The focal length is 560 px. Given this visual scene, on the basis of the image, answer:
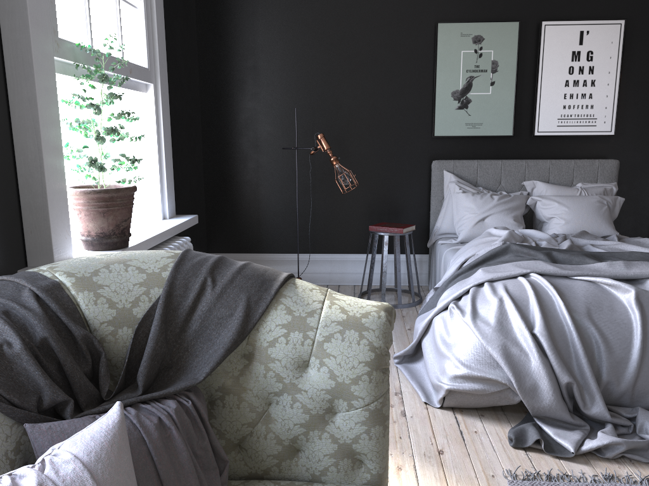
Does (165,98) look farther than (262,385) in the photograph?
Yes

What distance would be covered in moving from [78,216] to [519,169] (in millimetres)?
4084

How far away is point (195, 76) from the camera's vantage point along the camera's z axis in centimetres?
549

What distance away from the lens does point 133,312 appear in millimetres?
1671

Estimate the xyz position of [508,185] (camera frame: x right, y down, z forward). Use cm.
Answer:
(179, -67, 548)

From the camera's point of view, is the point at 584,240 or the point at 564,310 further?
the point at 584,240

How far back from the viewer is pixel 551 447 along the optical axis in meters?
2.72

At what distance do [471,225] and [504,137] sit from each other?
114cm

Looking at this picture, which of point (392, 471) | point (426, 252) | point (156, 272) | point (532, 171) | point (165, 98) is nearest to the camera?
point (156, 272)

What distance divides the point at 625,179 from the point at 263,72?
3.75 metres

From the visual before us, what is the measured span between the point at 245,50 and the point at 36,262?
356cm

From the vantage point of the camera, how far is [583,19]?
17.2ft

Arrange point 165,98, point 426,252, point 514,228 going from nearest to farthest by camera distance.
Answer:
point 165,98, point 514,228, point 426,252

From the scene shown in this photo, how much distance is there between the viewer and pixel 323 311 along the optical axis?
1.85 meters

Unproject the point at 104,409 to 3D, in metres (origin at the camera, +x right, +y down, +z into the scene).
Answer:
(-0.58, 0.41, 1.48)

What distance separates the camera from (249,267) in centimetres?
192

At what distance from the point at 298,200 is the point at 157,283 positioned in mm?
4106

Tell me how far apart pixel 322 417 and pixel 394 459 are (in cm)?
106

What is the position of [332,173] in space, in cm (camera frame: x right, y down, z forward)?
(8, -83, 572)

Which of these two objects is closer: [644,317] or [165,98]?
[644,317]

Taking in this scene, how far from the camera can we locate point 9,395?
4.40 feet

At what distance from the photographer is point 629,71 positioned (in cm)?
538

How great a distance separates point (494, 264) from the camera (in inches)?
144
